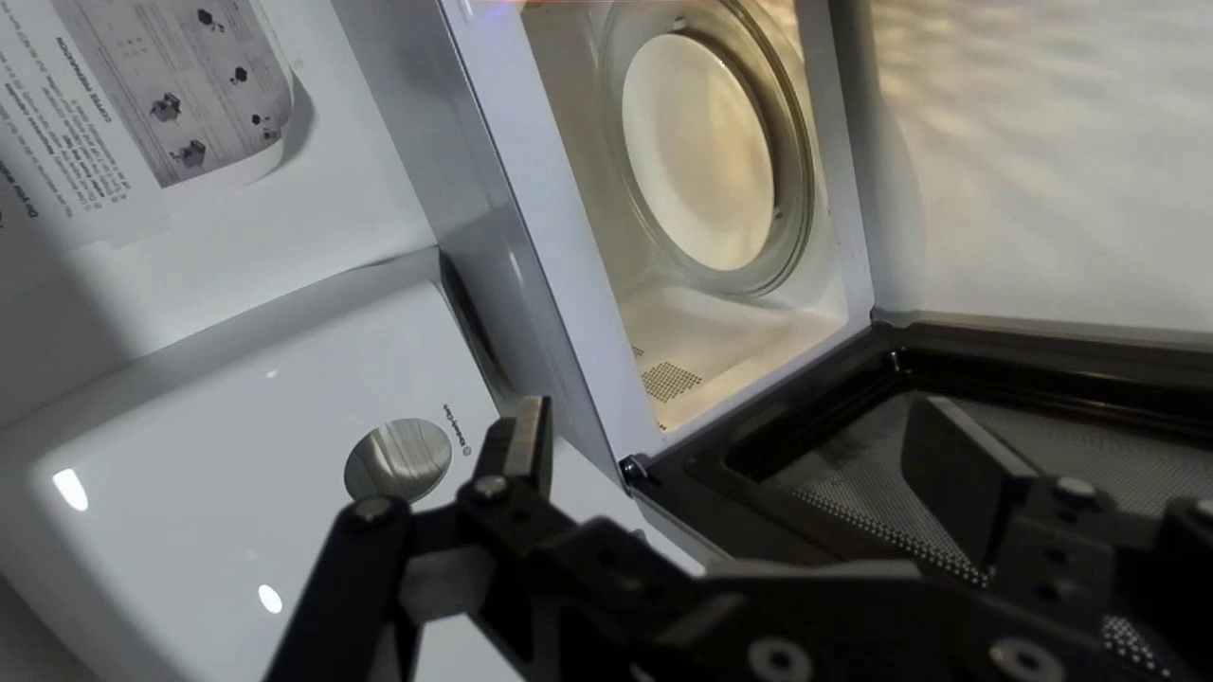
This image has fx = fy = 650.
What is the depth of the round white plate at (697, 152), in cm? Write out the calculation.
True size: about 19.2 cm
Opposite edges: (655, 36), (739, 267)
Size in the image = sqrt((739 - 655)^2 + (267 - 36)^2) = 246 px
Depth = focal length * true size / size in the image = 650 * 19.2 / 246 = 50.7 cm
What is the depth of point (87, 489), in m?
0.429
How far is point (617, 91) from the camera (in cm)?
58.5
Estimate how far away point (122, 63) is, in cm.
47.6
